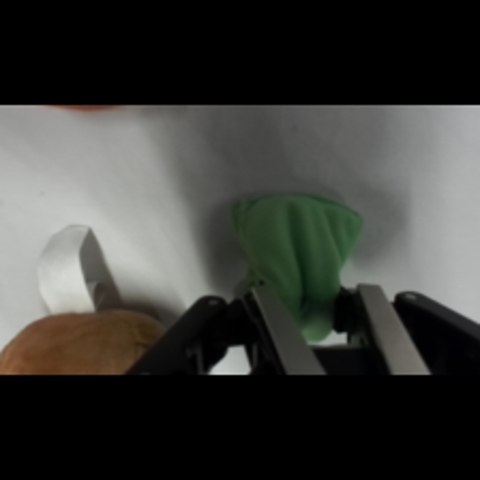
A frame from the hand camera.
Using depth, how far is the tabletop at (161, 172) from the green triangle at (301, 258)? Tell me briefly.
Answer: About 90 mm apart.
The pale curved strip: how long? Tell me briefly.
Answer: Around 49 mm, longest side.
